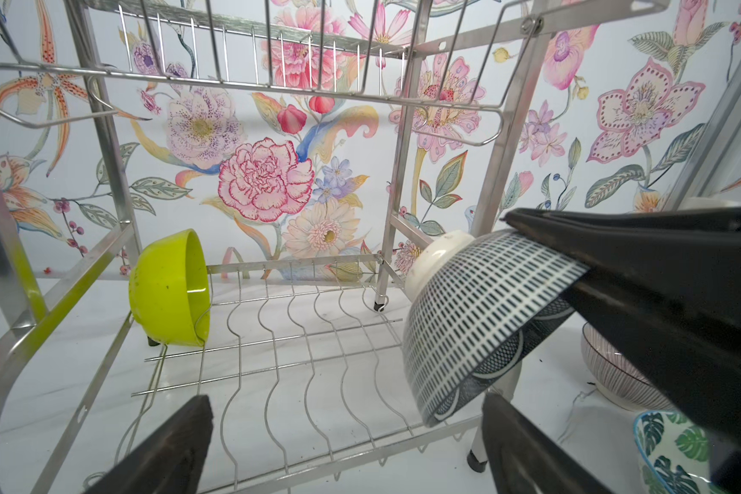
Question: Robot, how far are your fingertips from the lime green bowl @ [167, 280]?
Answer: The lime green bowl @ [167, 280] is 216 millimeters away.

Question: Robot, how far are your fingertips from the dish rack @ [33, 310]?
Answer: The dish rack @ [33, 310] is 188 millimeters away.

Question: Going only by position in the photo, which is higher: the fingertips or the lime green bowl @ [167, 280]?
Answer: The lime green bowl @ [167, 280] is higher in the photo.

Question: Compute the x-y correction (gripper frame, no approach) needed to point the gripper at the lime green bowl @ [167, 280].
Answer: To line the gripper up with the lime green bowl @ [167, 280] in its own frame, it should move 151 millimeters left and 44 millimeters down.

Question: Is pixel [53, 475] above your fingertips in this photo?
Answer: No.

